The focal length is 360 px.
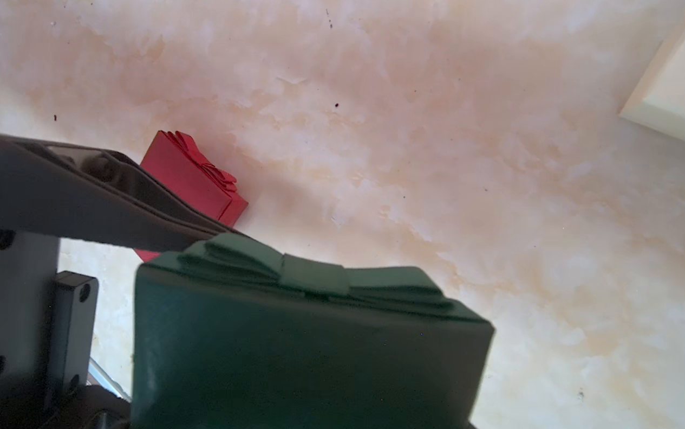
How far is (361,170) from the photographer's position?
0.864ft

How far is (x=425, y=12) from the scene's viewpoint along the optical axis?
0.261 metres

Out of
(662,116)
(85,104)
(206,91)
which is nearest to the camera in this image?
(662,116)

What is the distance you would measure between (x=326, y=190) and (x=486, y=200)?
103 millimetres

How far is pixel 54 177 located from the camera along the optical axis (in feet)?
0.303

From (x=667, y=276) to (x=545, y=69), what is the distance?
0.414ft

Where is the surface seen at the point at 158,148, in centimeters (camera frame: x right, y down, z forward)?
(-14.0, -4.7, 26.1)

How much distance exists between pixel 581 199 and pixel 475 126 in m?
0.071

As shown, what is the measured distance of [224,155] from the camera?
288 millimetres

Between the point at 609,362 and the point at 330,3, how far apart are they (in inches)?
10.90

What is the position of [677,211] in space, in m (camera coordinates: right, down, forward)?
(0.177, 0.000, 0.226)

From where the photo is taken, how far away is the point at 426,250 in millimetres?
251

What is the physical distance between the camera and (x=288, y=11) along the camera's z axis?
11.13 inches

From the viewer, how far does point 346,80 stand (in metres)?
0.270

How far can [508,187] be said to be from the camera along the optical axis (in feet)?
0.799

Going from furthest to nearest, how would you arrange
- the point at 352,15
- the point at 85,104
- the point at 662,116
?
the point at 85,104
the point at 352,15
the point at 662,116

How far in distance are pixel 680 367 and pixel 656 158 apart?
0.106 meters

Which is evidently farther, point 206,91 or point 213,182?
point 206,91

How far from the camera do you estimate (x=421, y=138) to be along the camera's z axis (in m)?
0.256

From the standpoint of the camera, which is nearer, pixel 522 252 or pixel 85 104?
pixel 522 252

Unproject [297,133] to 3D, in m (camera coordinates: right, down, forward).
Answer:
(-0.035, -0.056, 0.276)

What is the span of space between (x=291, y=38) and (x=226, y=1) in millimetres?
69

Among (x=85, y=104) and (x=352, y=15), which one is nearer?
(x=352, y=15)
